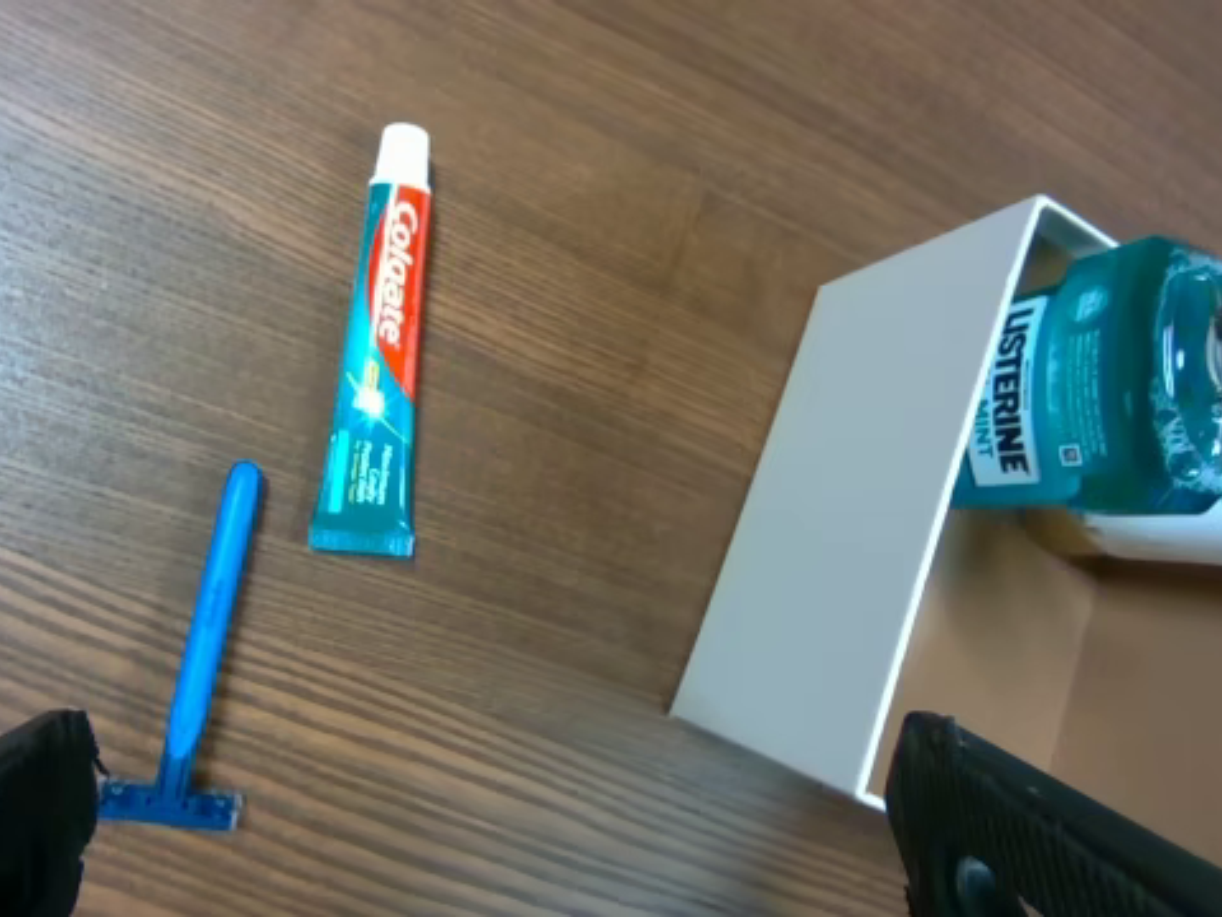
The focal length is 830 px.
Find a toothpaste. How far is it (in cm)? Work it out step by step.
Pixel: (362, 505)
Endpoints: (360, 552), (380, 145)
Size in the image = √((380 − 360)² + (552 − 145)²) = 407 px
Real size ≈ 13.6 cm
Distance from the camera = focal length × real size ÷ size in the image = 830 × 13.6 ÷ 407 = 27.7 cm
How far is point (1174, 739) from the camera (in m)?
0.312
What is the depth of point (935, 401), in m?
0.242
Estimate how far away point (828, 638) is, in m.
0.241
